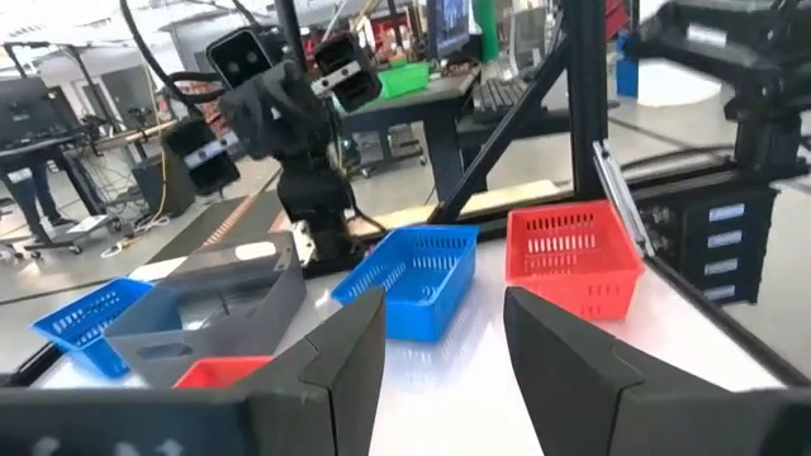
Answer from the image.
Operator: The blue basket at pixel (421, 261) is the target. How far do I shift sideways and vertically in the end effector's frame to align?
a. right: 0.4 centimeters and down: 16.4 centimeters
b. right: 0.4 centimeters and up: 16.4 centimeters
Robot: a.
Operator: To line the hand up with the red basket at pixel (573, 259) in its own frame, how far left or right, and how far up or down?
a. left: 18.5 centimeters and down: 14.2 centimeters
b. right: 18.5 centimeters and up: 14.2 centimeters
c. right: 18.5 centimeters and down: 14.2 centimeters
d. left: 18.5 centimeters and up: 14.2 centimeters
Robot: c.
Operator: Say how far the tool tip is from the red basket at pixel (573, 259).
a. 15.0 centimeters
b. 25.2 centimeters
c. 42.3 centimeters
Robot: c.
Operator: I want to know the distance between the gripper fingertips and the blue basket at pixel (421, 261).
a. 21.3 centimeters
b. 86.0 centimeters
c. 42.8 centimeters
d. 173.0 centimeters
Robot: c.
